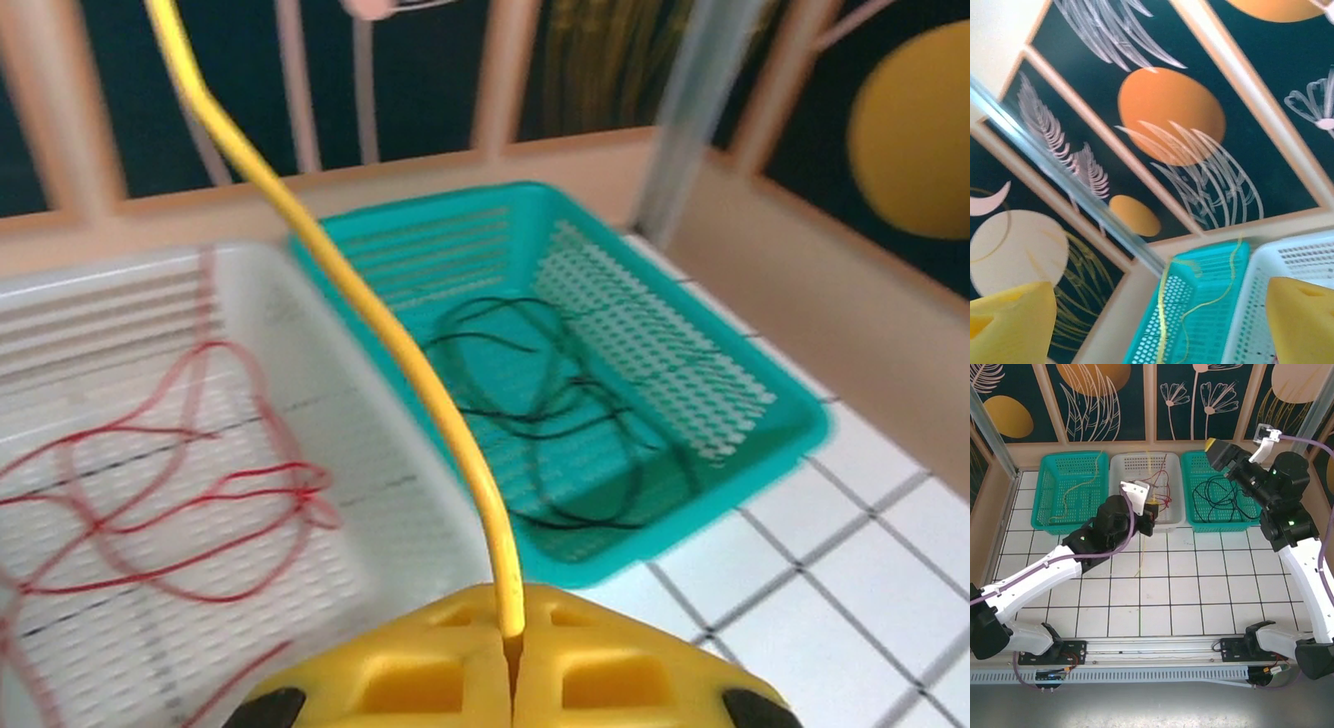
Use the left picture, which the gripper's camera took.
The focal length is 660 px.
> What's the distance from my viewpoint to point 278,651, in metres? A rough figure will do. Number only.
0.37
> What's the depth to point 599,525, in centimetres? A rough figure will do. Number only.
47
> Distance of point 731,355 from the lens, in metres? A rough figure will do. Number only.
0.49
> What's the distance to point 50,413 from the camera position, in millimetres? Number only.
457
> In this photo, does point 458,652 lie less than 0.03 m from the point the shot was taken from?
no
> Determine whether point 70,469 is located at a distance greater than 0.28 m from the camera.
yes
